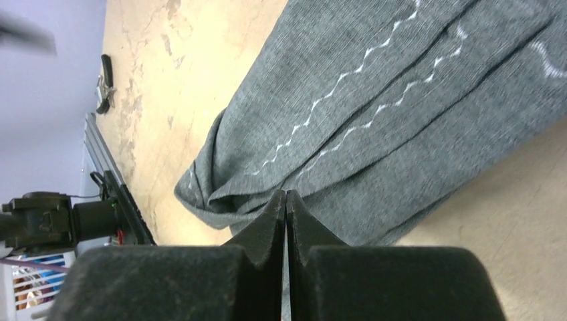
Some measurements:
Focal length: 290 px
(1) Calculate the distance from the spot at 478,200 to the spot at 75,281. I need it in centimetres. Return JSON.
Solution: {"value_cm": 15.2}
(2) For this image, determine the depth of the spot at 215,101. I need it in centimetres. Return JSON.
Solution: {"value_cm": 28.6}
(3) What depth does the camera see the spot at 478,200 at (centimetres)? Return JSON.
Solution: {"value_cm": 13.4}
(4) Range to the spot at 414,50 (centimetres)? Return JSON.
Solution: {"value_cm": 14.2}
(5) Tell me which of the spot at 75,281 and the spot at 61,59 sits nearer to the lens. Return JSON.
Solution: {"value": "spot at 75,281"}
(6) Depth of the spot at 403,156 from the viewer (centimetres)? Return JSON.
Solution: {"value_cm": 14.9}
(7) If I'm looking through this camera, how far away is the spot at 497,51 (centimetres)? Return JSON.
Solution: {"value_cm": 11.4}
